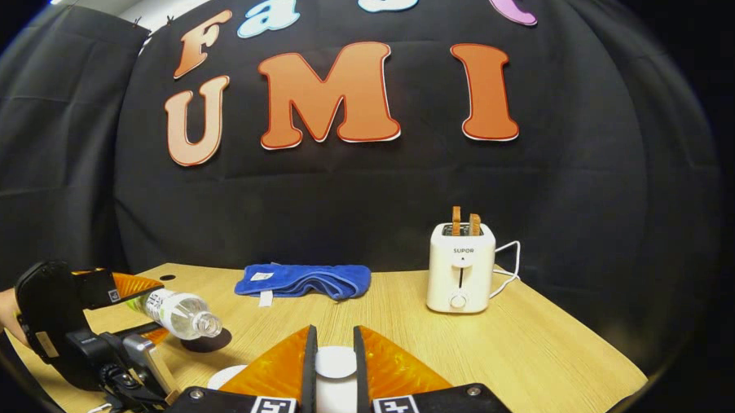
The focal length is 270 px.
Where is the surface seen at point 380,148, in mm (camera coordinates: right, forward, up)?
(36, 632, 163)

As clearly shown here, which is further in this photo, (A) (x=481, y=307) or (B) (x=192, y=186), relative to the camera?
(B) (x=192, y=186)

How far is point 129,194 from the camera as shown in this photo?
2.433 feet

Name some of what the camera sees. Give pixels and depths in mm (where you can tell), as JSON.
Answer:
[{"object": "wooden table", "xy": [541, 370]}, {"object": "bottle", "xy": [181, 314]}, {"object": "cream toaster", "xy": [461, 269], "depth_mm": 424}, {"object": "white teacup lid", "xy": [336, 362], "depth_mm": 107}, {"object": "folded blue cloth", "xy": [303, 280], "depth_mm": 587}]

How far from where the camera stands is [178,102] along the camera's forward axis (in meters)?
0.698

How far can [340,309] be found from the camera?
508mm

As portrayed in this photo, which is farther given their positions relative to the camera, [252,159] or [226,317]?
[252,159]

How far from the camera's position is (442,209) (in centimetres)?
63.6

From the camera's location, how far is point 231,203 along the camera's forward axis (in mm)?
706

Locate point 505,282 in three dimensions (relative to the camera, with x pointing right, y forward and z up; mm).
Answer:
(337, 533, -198)

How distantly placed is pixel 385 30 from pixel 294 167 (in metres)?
0.533

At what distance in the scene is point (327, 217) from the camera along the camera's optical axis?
686mm

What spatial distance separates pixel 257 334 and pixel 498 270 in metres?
0.588

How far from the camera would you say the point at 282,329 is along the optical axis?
0.418m

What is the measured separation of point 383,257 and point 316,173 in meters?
0.315

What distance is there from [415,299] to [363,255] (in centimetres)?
21.7

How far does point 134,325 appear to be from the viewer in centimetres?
33.8

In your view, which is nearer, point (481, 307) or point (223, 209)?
point (481, 307)
